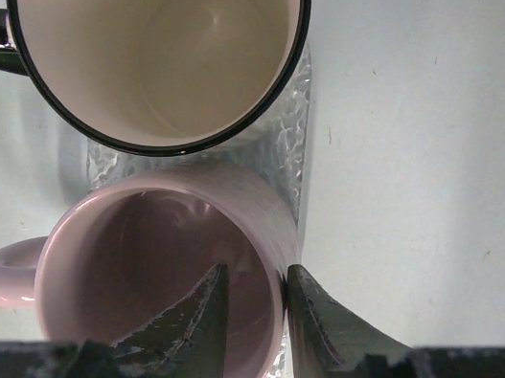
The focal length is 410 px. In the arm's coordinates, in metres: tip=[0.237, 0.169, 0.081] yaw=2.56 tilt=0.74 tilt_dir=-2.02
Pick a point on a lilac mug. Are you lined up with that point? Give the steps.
Lilac mug: pixel (185, 217)
Where the gripper would land if lowered vertically: (275, 237)
Gap right in the picture ~ -0.043 m
Gap up in the picture ~ 0.014 m
Picture right, in the arm's axes = (cos(yaw), sin(yaw)) = (cos(2.56), sin(2.56)) = (-0.836, 0.549)
Picture up, in the arm's axes = (-sin(yaw), cos(yaw)) = (-0.549, -0.836)
Move = gap right * picture right + gap up * picture up = -0.043 * (-0.836, 0.549) + 0.014 * (-0.549, -0.836) = (0.028, -0.035) m
Goal = tip + move = (0.237, 0.169) + (0.028, -0.035) = (0.265, 0.134) m
Length of the move = sqrt(0.028**2 + (-0.035)**2) = 0.045 m
Lined up (within 0.02 m)? 0.045 >= 0.02, so no
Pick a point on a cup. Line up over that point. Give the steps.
Cup: pixel (160, 69)
Where the gripper would land if lowered vertically: (275, 237)
Gap right in the picture ~ -0.056 m
Gap up in the picture ~ 0.087 m
Picture right, in the arm's axes = (cos(yaw), sin(yaw)) = (cos(2.56), sin(2.56)) = (-0.836, 0.549)
Picture up, in the arm's axes = (-sin(yaw), cos(yaw)) = (-0.549, -0.836)
Move = gap right * picture right + gap up * picture up = -0.056 * (-0.836, 0.549) + 0.087 * (-0.549, -0.836) = (-0.001, -0.103) m
Goal = tip + move = (0.237, 0.169) + (-0.001, -0.103) = (0.236, 0.066) m
Length of the move = sqrt((-0.001)**2 + (-0.103)**2) = 0.103 m
Lined up to begin with (within 0.02 m)? 0.103 >= 0.02, so no
